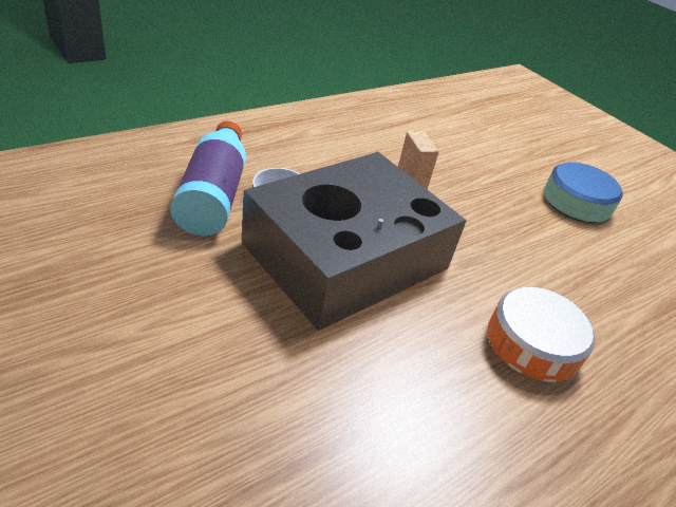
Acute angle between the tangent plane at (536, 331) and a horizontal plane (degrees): 0 degrees
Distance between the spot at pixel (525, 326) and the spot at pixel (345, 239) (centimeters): 17 cm
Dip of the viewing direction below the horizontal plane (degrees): 41 degrees
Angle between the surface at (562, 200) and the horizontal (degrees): 90 degrees
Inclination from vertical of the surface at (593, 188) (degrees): 90 degrees
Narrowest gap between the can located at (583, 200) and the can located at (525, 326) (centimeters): 18 cm
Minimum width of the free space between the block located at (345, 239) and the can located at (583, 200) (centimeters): 20 cm
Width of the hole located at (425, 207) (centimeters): 3 cm
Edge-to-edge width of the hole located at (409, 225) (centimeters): 3 cm
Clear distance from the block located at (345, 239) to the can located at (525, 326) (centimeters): 7 cm
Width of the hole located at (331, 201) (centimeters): 5 cm
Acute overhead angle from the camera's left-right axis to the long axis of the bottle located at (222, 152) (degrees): 88 degrees
